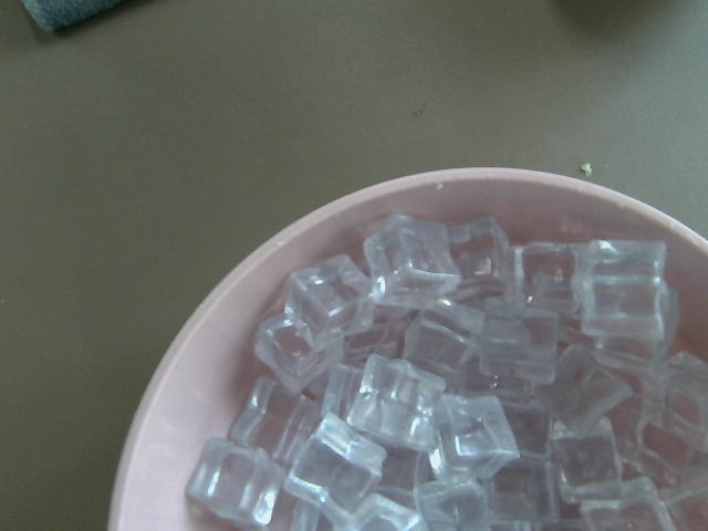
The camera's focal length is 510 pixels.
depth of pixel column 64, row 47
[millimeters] Around 255 mm.
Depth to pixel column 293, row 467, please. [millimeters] Around 168 mm.
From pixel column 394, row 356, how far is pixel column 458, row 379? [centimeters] Around 2.3 cm.
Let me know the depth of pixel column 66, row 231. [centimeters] Around 24.3 cm.
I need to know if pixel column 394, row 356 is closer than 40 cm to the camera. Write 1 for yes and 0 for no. 1
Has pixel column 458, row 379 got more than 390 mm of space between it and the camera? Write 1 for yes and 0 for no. 0
